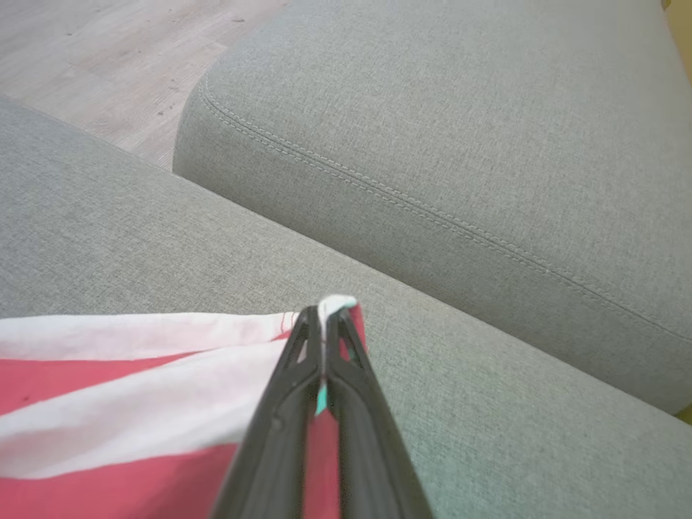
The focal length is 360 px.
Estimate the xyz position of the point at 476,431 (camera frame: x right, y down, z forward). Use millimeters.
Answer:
(57, 76, 155)

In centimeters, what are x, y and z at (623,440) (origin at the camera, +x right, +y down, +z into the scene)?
(14.0, 9.1, 17.8)

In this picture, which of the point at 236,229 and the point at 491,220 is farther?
the point at 491,220

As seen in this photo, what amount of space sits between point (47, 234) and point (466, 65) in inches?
14.44

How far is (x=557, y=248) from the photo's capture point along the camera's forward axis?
11.24 inches

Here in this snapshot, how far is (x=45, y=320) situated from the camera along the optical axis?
129mm

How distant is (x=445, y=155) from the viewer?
11.85 inches

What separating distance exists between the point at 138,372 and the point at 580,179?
34.6cm

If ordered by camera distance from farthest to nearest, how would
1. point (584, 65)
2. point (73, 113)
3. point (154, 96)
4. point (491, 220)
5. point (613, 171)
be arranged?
point (154, 96)
point (73, 113)
point (584, 65)
point (613, 171)
point (491, 220)

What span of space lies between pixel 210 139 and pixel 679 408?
48.3cm

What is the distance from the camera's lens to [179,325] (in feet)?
0.47

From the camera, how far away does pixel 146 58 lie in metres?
0.87

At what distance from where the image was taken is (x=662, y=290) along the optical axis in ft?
0.95

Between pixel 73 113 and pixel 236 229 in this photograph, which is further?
pixel 73 113

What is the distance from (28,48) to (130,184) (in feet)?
3.29

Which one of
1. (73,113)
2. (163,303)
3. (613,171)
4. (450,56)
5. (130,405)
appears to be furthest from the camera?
(73,113)

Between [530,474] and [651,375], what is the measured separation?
228mm

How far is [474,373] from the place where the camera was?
0.580ft

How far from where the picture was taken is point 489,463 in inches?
5.79

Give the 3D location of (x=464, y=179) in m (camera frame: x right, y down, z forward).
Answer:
(0.094, -0.063, 0.295)

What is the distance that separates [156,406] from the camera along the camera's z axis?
0.12 m

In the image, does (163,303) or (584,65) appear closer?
(163,303)

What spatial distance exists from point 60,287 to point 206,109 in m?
0.23
